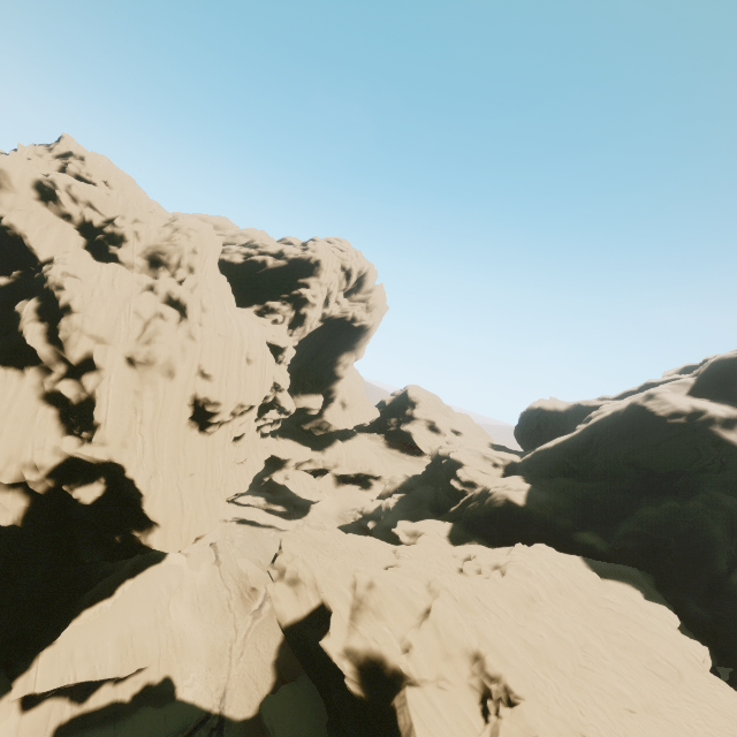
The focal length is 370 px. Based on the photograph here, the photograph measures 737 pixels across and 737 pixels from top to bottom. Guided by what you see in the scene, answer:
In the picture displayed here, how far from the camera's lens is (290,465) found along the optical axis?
224 feet

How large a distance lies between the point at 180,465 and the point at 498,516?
36.2 m

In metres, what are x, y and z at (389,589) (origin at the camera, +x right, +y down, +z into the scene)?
(1.52, 15.76, 26.33)

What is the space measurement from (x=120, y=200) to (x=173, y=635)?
51984mm

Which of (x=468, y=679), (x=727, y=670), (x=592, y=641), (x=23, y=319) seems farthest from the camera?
(x=727, y=670)

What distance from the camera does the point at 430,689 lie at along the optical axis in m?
20.8

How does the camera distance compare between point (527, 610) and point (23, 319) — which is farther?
point (23, 319)

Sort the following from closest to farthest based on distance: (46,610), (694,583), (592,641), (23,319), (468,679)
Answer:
(468,679) → (592,641) → (46,610) → (23,319) → (694,583)

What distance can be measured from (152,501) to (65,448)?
7.49 metres

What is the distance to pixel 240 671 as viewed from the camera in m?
38.7

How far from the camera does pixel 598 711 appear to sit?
20.3m

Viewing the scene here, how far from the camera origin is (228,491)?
39156 mm

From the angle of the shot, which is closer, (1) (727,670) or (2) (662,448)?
(2) (662,448)

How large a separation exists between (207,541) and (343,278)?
4503cm

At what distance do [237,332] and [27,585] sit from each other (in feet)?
85.9

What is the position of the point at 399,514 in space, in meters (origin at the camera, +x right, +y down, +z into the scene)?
(4.88, 23.31, 58.97)

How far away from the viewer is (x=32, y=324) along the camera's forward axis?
31234mm

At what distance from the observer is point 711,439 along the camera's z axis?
128 feet

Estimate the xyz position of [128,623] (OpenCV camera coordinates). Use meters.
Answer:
(-23.60, 25.07, 36.22)

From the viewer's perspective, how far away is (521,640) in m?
23.7

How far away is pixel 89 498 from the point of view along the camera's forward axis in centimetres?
2514

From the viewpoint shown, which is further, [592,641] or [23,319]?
[23,319]

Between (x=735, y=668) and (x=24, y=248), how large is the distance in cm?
7403
